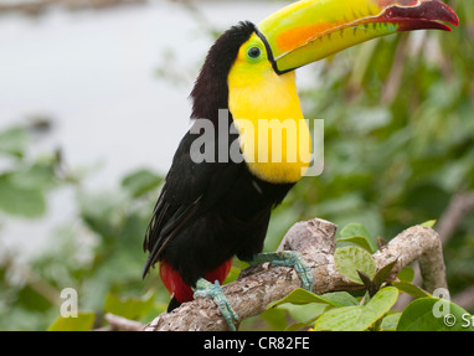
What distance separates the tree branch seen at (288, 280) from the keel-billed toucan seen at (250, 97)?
13.7 cm.

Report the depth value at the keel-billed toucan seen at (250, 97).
64.8 cm.

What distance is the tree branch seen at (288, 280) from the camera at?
67.3 cm.

